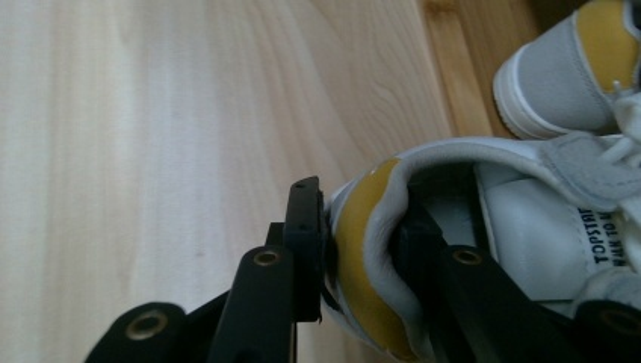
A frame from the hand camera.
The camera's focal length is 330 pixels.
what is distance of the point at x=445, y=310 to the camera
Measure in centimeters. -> 6.8
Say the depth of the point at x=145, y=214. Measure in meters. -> 0.177
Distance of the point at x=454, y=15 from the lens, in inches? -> 8.9
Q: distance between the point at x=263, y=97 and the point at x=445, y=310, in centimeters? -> 16.5
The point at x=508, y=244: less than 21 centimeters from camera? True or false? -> true
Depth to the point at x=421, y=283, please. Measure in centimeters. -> 7.6
